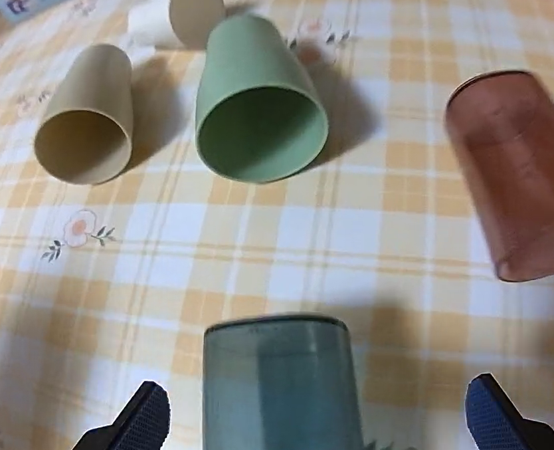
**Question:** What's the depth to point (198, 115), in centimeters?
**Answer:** about 20.9 cm

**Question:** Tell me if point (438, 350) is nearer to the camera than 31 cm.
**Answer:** yes

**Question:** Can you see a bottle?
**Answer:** no

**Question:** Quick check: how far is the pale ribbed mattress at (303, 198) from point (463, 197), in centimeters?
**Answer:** I don't see any pale ribbed mattress in this image.

